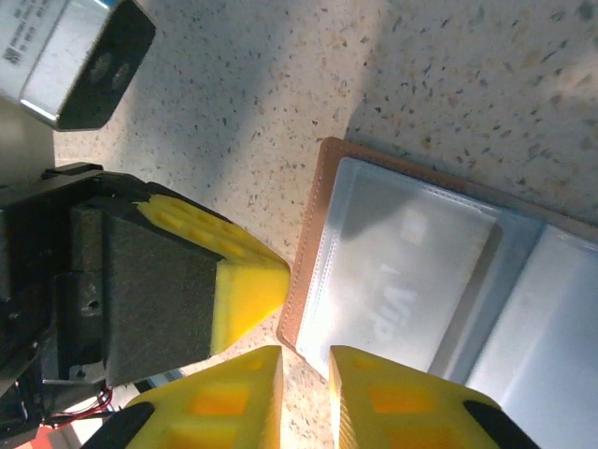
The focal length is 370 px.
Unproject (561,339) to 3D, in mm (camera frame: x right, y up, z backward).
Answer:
(72, -30, -100)

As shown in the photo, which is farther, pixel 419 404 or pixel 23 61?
pixel 23 61

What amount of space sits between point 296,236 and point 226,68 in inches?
3.80

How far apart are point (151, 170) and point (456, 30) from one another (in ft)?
0.71

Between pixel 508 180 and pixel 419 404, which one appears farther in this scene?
pixel 508 180

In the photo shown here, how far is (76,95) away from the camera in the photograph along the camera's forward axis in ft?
0.33

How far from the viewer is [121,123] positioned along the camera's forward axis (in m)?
0.28

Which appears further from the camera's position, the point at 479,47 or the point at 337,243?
the point at 337,243

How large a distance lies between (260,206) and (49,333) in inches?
4.14

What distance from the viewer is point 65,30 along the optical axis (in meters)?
0.09

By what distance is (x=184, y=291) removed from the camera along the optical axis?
0.379 feet

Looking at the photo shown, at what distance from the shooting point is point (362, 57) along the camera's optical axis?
0.455 feet

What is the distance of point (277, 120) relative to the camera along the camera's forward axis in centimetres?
17.3

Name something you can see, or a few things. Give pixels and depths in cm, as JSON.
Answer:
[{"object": "pale card marked VIP", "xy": [402, 291], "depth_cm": 12.9}]

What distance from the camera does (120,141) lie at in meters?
0.29

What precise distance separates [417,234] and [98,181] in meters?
0.12

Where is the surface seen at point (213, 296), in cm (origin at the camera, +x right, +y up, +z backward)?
(-2.8, -2.2, -11.8)

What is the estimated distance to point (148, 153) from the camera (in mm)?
263
